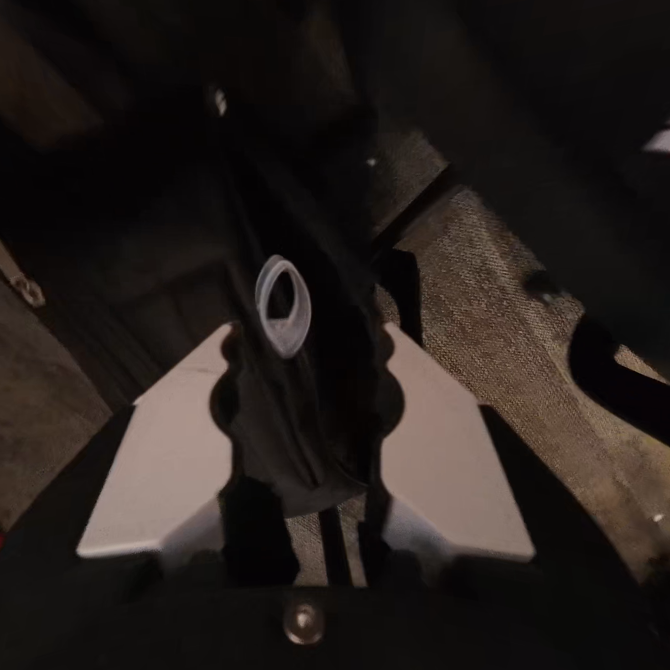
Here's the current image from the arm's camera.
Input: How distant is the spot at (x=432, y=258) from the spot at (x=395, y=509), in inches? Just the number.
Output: 28.5
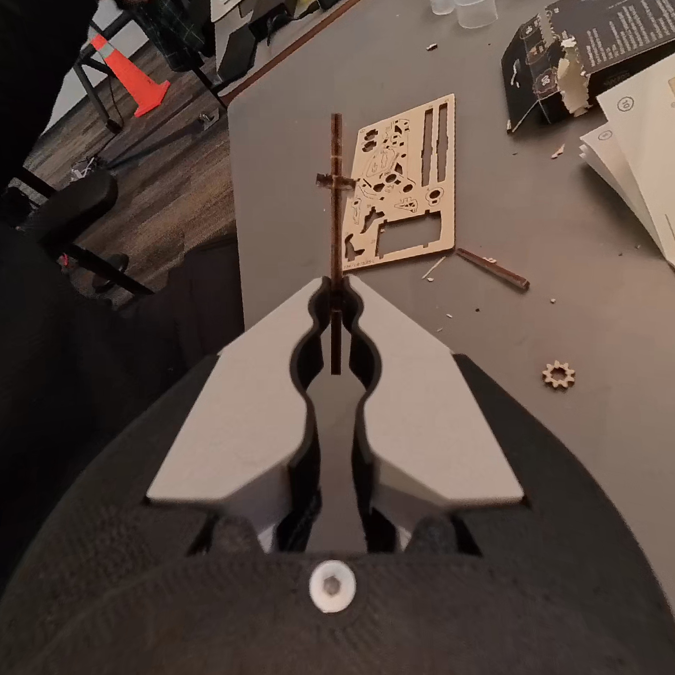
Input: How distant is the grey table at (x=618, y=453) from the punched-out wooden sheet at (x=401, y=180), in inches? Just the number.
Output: 9.1
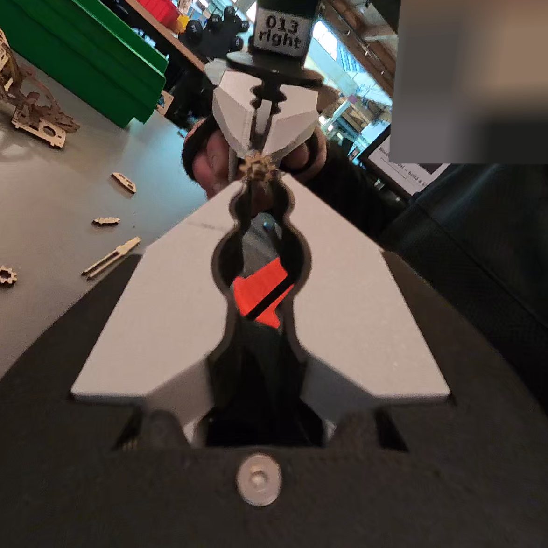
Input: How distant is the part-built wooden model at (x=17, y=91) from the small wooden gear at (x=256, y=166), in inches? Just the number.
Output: 12.9
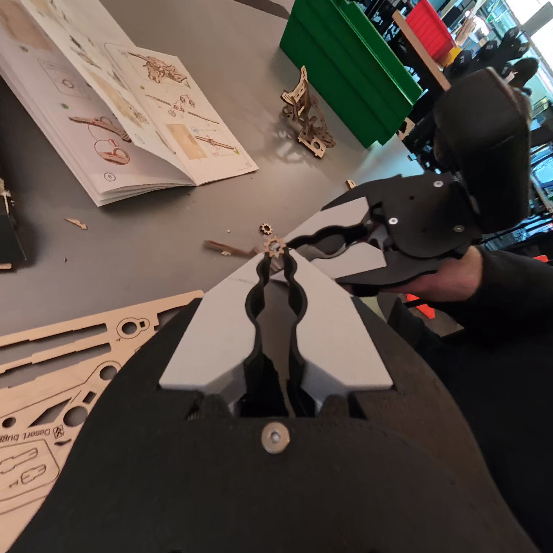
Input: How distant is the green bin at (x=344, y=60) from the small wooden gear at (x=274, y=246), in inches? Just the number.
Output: 18.7
